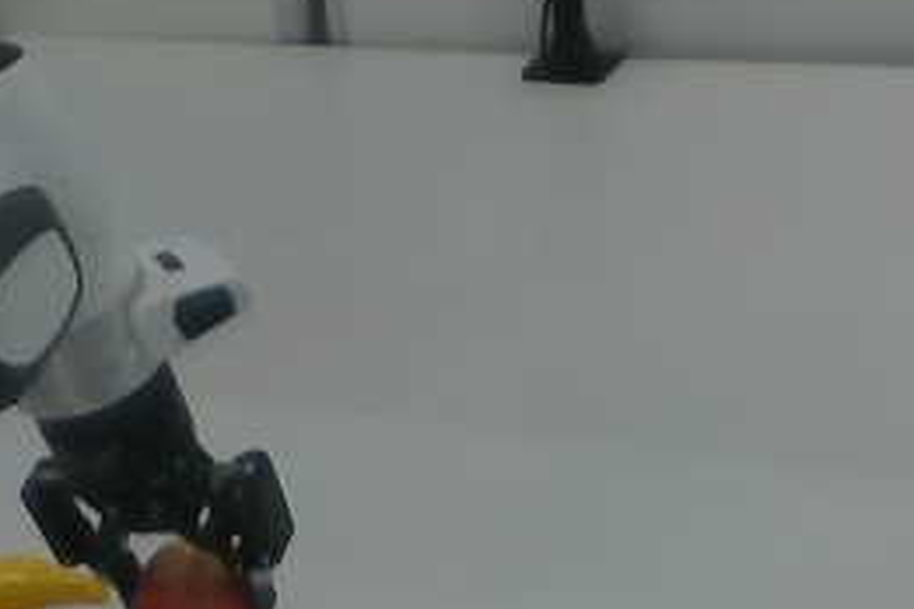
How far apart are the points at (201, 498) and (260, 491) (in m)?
0.032
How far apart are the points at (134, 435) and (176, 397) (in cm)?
3.5
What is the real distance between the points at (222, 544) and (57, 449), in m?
0.104
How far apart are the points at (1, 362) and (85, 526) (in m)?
0.257
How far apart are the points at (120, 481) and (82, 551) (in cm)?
10.4
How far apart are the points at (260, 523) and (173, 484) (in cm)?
4.9
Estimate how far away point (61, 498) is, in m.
1.140
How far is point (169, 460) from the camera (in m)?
1.073
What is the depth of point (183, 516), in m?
1.101
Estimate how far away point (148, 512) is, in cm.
110.1
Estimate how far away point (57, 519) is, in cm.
114.4
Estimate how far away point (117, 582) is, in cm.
116.3
